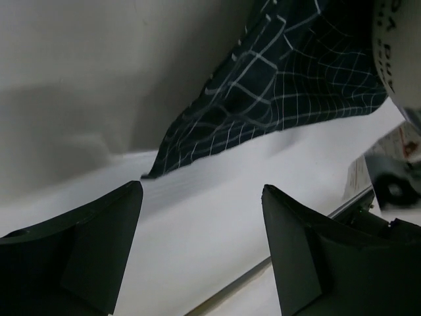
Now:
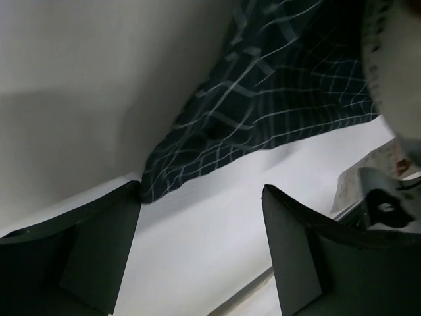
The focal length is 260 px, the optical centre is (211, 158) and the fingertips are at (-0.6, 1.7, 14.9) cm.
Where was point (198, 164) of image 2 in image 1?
[211, 142]
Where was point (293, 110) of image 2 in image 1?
[303, 95]
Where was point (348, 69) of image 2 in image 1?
[351, 61]
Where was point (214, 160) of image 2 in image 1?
[225, 141]
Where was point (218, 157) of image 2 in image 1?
[228, 138]
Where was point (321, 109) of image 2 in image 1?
[328, 97]
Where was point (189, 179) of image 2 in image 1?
[199, 157]
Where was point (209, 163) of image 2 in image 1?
[220, 143]
